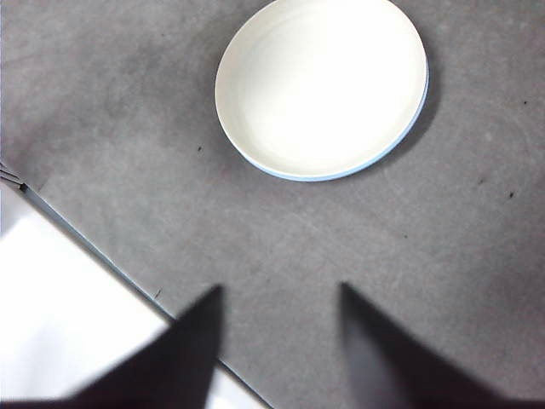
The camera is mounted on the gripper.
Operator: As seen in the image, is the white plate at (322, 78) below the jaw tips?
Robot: No.
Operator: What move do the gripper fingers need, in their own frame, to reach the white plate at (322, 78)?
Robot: The end effector reaches the white plate at (322, 78) with its fingertips after moving 4.4 cm right, 4.8 cm up and 31.2 cm forward.
